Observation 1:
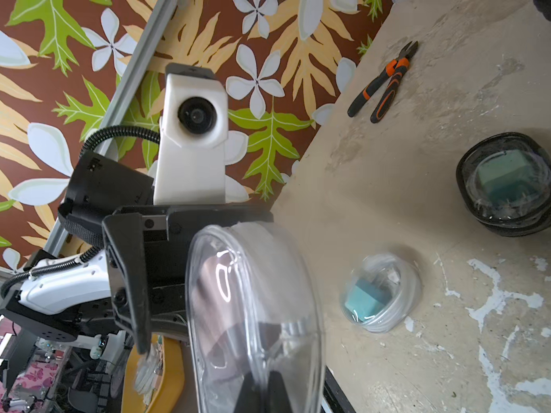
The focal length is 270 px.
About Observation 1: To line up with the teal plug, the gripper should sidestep right.
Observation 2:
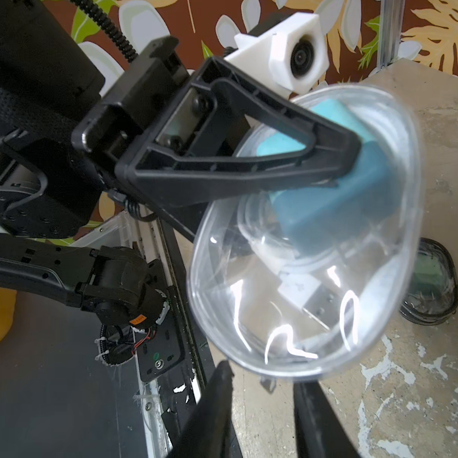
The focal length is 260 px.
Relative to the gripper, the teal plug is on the right.
